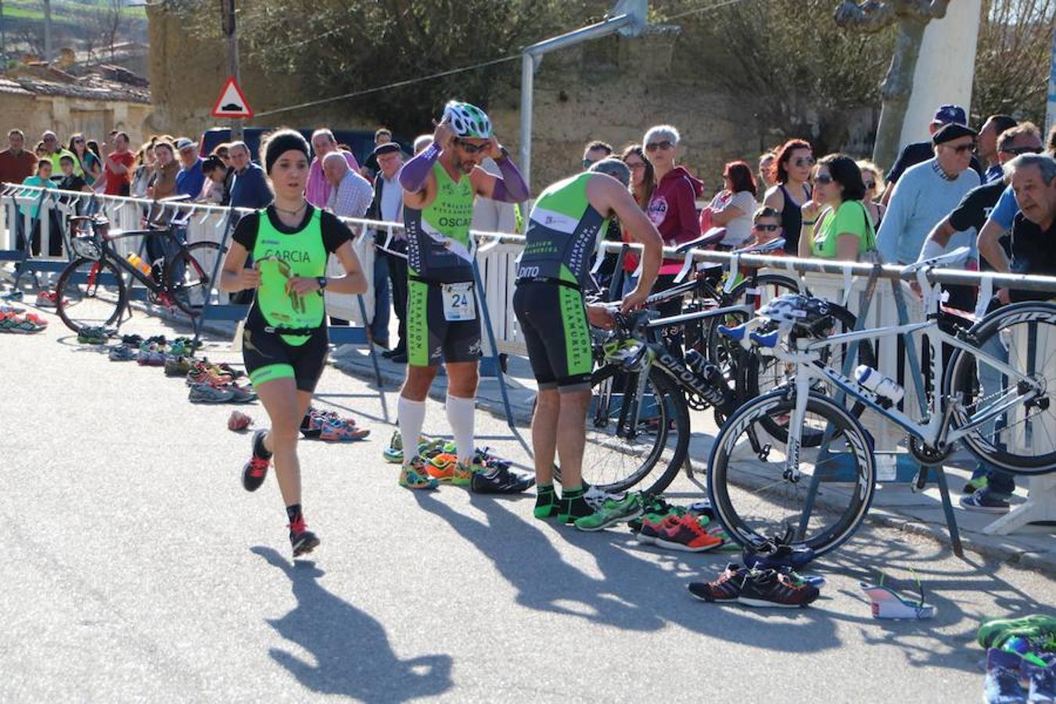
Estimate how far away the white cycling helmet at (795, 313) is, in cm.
666.0
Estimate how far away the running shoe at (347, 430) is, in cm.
953.1
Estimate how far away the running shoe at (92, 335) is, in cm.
1414.8
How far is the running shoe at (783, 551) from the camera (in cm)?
647.3
